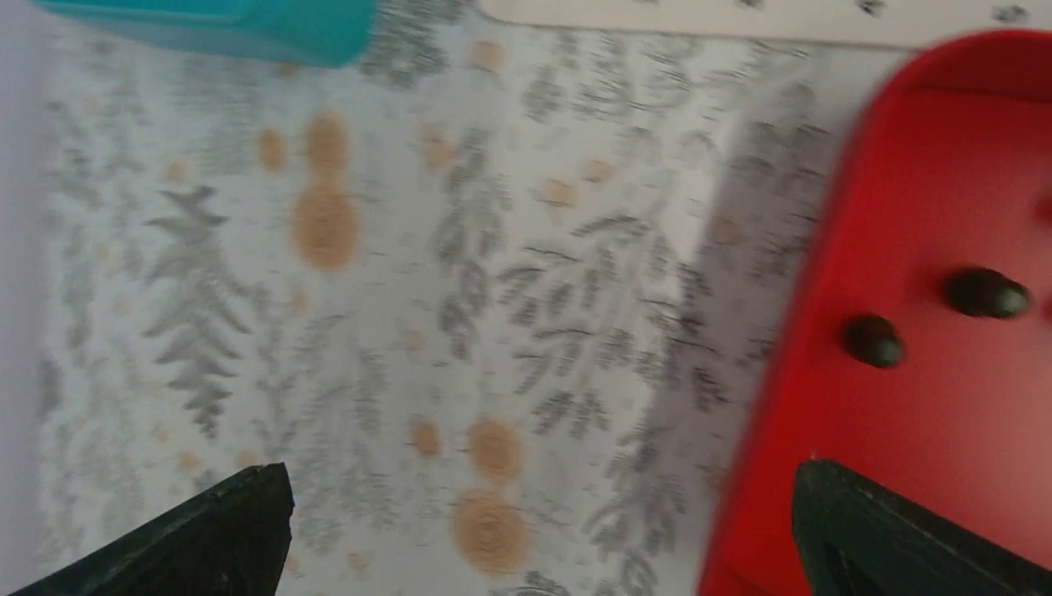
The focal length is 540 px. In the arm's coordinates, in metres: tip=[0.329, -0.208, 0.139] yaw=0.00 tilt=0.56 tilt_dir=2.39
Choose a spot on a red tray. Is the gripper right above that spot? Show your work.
Red tray: at (937, 422)
Spot straight below the gripper: (674, 363)
Offset right in the image: about 0.085 m
Offset up in the image: about -0.014 m
Image right, in the arm's axes = (cos(yaw), sin(yaw)) = (cos(0.00), sin(0.00)) = (1.000, 0.000)
Image up, in the arm's axes = (-sin(yaw), cos(yaw)) = (0.000, 1.000)
Move = offset right * image right + offset up * image up = 0.085 * (1.000, 0.000) + (-0.014) * (0.000, 1.000) = (0.085, -0.014) m
Target = tip + move = (0.329, -0.208) + (0.085, -0.014) = (0.414, -0.222) m
Length of the move = sqrt(0.085^2 + (-0.014)^2) = 0.086 m
Lined up (within 0.02 m)? 0.086 >= 0.02, so no
